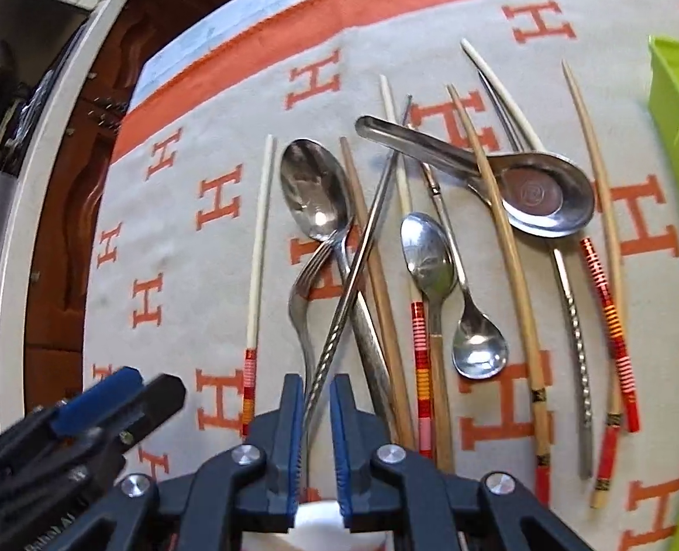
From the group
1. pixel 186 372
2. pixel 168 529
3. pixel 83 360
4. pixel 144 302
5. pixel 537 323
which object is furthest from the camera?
pixel 83 360

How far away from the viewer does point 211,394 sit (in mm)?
221

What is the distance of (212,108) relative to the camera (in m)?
0.291

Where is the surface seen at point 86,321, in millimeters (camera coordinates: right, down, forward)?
(-281, 48, 325)

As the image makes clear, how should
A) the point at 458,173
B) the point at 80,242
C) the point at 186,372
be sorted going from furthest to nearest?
1. the point at 80,242
2. the point at 186,372
3. the point at 458,173

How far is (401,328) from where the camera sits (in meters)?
0.176

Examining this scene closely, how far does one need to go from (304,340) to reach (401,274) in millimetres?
64

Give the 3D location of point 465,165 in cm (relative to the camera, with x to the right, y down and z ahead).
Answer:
(6.4, -5.6, 16.8)

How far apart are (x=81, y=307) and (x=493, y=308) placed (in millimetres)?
500

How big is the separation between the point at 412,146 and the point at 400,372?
0.113 metres

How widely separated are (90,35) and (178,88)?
35.0cm

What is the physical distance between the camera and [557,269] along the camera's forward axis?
145 mm

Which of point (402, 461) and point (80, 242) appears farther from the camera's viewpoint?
point (80, 242)

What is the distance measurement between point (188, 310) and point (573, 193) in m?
0.252

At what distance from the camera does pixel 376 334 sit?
18.1cm

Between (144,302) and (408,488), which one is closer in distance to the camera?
(408,488)

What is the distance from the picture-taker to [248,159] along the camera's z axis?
0.251 m

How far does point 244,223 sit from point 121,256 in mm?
168

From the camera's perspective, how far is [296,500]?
0.220 ft

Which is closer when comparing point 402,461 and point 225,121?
point 402,461

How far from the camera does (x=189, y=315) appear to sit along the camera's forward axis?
24.5 centimetres

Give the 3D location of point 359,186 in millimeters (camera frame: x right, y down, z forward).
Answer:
(12, -51, 202)

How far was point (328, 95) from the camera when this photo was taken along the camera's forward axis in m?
0.230
